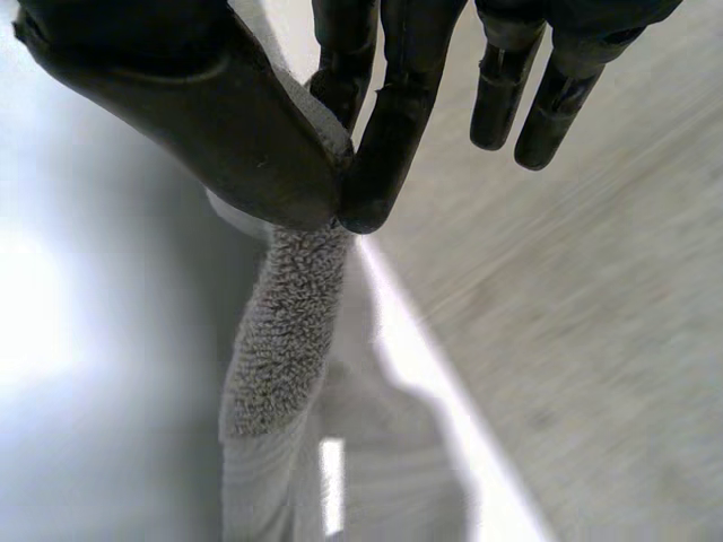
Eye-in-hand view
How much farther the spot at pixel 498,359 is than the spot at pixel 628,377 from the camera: 8.7 cm.
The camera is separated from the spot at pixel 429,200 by 73.6 cm.
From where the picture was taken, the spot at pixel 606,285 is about 57.1 cm away.
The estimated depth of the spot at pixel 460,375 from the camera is 64.7 cm.
